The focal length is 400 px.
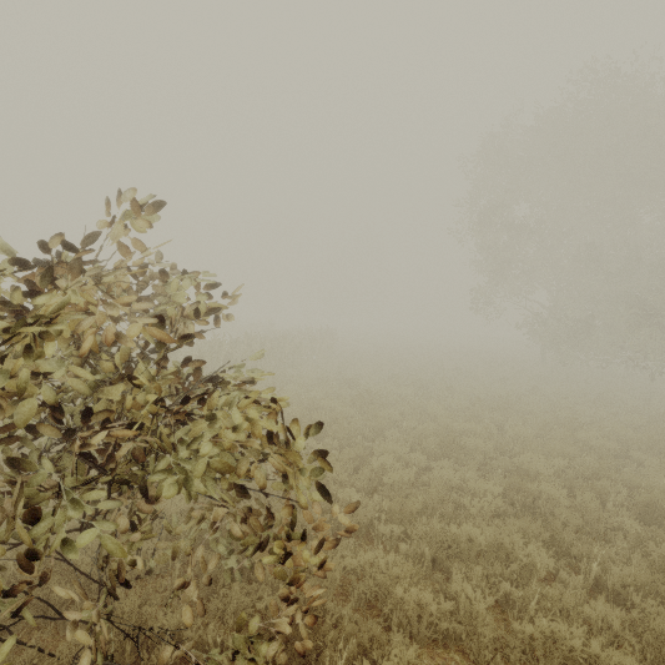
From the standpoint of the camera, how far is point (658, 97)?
22.1 metres

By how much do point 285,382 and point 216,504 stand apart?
464 inches

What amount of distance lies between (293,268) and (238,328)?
32.6 metres

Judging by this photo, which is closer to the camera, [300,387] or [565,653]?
[565,653]

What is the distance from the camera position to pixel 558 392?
56.1ft

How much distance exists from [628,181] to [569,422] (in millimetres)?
16977

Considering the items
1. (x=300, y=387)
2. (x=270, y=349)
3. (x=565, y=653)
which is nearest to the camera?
(x=565, y=653)

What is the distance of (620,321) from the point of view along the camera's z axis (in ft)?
65.2

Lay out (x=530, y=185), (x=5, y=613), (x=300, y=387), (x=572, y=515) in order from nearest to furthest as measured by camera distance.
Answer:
(x=5, y=613) < (x=572, y=515) < (x=300, y=387) < (x=530, y=185)

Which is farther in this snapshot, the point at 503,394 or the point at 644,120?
the point at 644,120

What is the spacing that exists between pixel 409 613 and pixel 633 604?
9.59ft

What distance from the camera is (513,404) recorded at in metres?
13.9

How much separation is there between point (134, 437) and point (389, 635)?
3.30 m

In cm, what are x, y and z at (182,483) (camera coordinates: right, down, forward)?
(-91, 93, 242)

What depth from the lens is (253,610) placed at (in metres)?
4.13

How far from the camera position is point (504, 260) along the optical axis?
2403 centimetres

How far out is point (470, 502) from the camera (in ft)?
22.2

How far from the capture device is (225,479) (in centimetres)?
301

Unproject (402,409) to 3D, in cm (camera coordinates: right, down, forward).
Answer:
(216, 241, 1213)

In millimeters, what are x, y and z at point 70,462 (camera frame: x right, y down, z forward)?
(-1759, 880, 2673)

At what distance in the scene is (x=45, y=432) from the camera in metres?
2.56

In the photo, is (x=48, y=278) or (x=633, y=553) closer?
(x=48, y=278)
